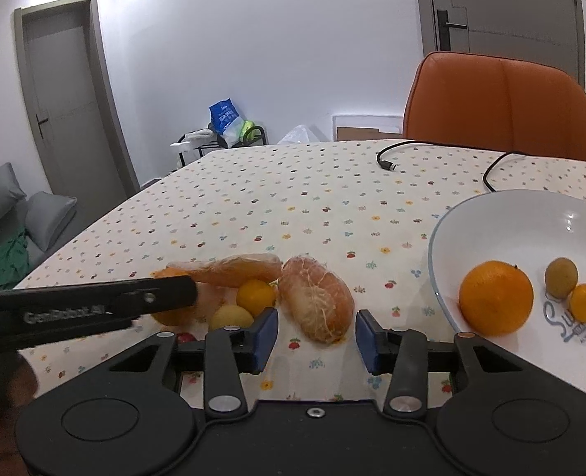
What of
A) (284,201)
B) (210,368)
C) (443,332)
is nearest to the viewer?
(210,368)

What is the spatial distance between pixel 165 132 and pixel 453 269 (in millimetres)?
2568

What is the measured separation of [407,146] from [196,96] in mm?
1970

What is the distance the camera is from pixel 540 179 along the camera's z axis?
27.7 cm

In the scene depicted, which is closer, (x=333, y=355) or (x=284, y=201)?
(x=333, y=355)

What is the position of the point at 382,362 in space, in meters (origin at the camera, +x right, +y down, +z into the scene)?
(0.028, 0.039, 0.089)

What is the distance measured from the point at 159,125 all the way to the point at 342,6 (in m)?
1.712

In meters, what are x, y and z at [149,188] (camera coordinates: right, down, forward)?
(-0.234, -0.080, 0.458)

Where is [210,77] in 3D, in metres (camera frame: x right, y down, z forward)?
(-0.572, -1.080, 1.828)

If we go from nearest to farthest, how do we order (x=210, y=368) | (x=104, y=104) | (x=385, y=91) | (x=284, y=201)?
(x=210, y=368), (x=284, y=201), (x=385, y=91), (x=104, y=104)

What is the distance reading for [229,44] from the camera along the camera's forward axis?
1.639 m

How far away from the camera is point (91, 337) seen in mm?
194

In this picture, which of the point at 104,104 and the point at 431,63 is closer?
the point at 431,63

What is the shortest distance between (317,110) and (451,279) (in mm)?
1696

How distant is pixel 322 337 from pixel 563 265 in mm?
158

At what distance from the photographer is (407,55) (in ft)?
4.198

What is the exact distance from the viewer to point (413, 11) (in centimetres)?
112.9

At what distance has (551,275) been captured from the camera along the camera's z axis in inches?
5.53

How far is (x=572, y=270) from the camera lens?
0.131 metres

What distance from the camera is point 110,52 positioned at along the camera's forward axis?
1939 millimetres

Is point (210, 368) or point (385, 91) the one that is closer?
point (210, 368)

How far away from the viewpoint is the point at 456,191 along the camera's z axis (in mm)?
286

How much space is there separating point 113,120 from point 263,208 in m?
2.588
